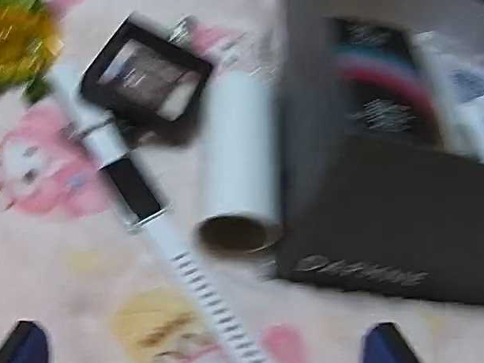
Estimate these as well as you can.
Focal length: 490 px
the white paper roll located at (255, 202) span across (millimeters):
39
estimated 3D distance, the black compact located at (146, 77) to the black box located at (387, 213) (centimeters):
16.6
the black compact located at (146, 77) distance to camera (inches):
11.5
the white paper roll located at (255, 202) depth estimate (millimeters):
233
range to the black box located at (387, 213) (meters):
0.206
